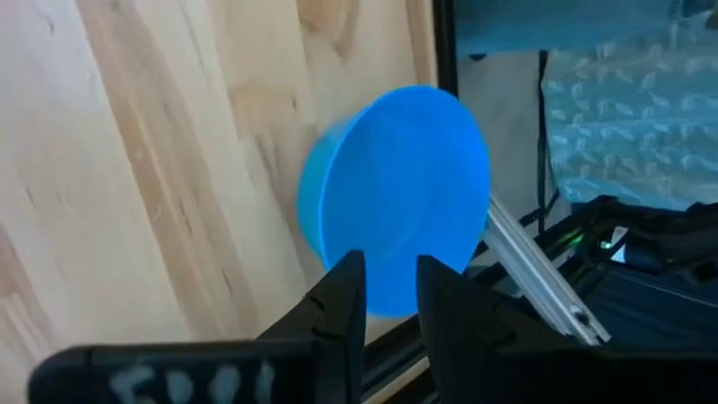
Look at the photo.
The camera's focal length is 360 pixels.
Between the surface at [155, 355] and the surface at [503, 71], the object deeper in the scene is the surface at [503, 71].
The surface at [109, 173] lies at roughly 14.3 centimetres from the camera.
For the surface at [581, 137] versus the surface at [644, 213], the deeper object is the surface at [581, 137].
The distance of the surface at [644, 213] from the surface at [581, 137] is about 151.3 centimetres.
